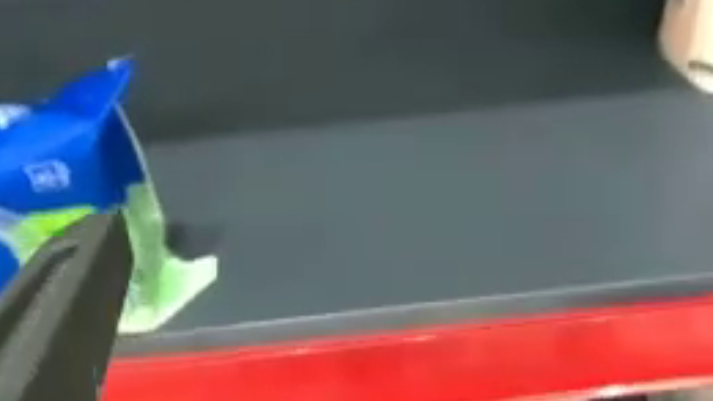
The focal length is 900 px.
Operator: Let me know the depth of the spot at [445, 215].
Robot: about 0.415 meters
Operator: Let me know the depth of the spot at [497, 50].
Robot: about 0.518 meters
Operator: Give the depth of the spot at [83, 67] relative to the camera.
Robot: about 0.546 meters
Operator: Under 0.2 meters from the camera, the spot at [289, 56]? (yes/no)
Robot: no
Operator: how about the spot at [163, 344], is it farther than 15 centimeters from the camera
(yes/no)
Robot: yes
